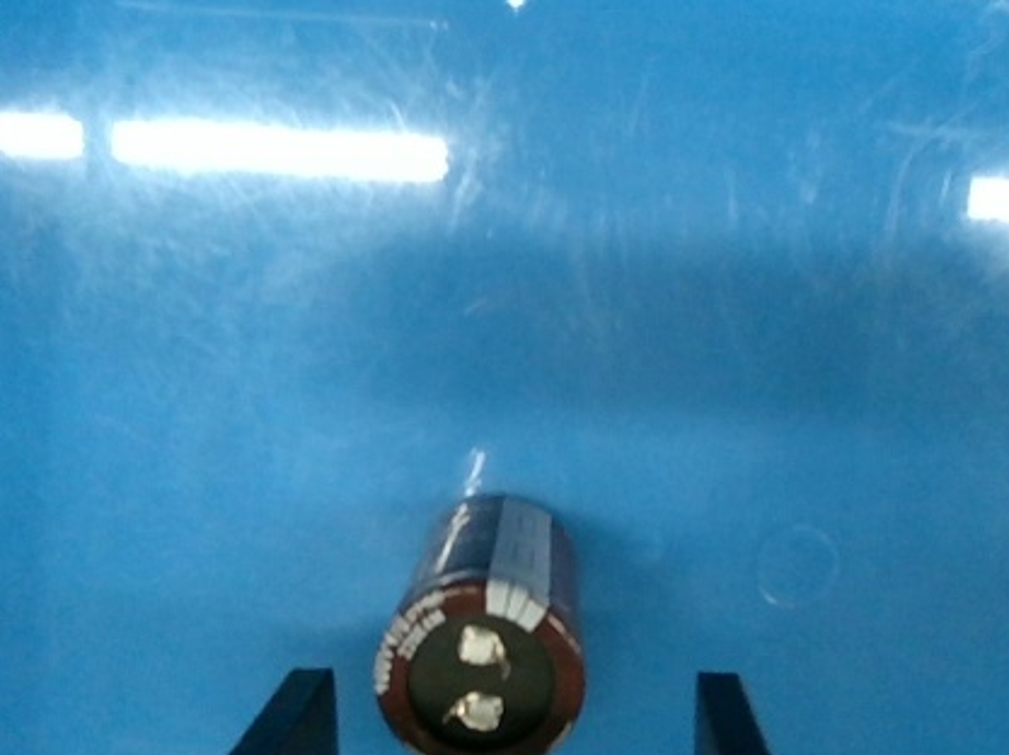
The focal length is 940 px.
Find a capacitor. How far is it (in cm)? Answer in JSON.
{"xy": [480, 661], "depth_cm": 13.4}
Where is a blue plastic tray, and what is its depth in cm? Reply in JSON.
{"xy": [814, 197], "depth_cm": 17.0}
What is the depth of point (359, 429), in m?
0.174
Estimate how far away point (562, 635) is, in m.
0.134
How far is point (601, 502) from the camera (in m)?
0.178
